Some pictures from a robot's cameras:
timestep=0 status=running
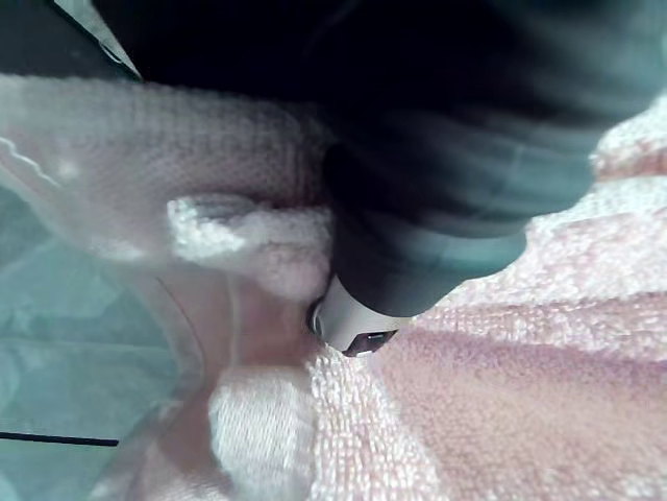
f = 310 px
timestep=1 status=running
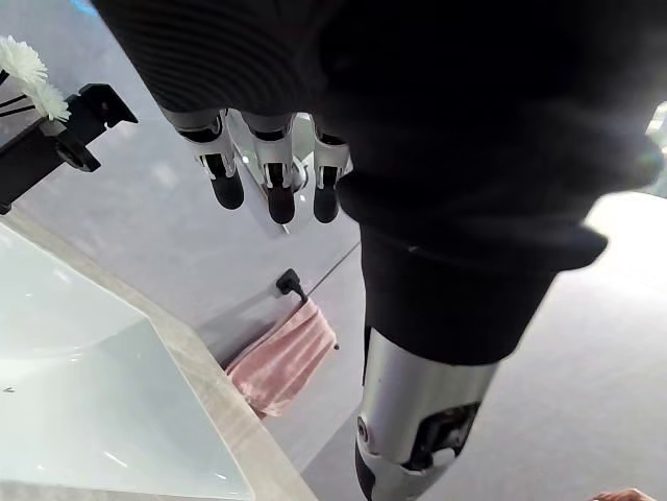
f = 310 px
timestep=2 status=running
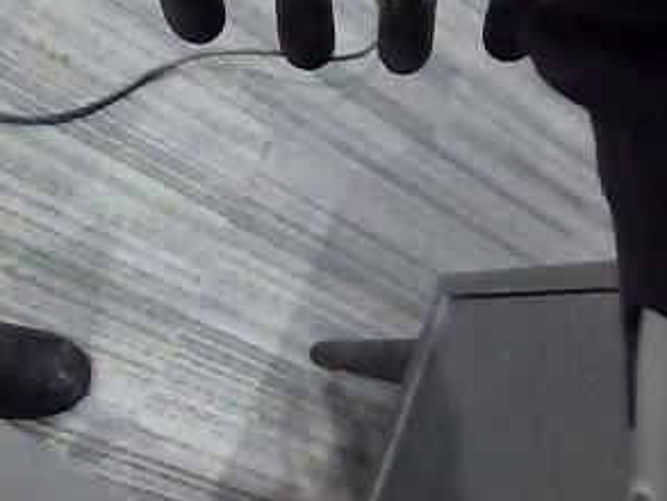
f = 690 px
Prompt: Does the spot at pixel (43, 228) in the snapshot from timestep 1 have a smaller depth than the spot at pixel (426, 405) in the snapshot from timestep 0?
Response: No

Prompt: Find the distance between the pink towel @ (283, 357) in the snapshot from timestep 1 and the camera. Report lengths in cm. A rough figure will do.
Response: 88 cm

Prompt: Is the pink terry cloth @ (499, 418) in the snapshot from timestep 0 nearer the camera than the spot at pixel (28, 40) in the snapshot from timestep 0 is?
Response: Yes

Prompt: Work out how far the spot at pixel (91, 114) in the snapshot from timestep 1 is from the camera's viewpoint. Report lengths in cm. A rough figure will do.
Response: 32 cm

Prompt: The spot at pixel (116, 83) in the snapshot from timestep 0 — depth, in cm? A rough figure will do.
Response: 8 cm

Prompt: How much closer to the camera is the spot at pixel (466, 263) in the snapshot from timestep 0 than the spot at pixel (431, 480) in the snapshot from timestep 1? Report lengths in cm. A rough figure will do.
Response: 3 cm

